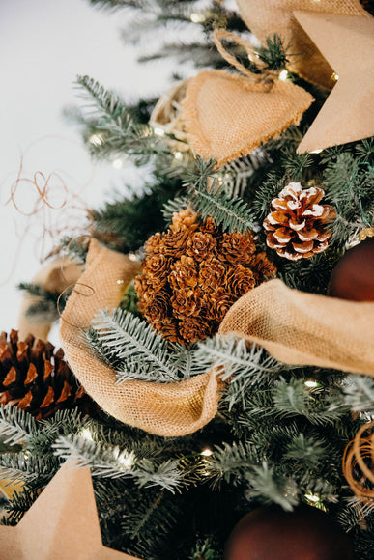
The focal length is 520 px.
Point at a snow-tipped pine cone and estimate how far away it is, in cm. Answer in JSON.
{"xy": [299, 222], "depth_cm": 42.0}
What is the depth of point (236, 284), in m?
0.421
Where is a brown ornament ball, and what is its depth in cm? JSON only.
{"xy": [288, 536], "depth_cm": 34.3}
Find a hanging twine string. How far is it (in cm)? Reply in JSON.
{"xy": [251, 54], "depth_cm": 47.1}
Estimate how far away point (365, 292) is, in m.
0.360
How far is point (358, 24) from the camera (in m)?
0.432
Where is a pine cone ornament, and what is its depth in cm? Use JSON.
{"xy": [196, 276], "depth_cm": 42.5}
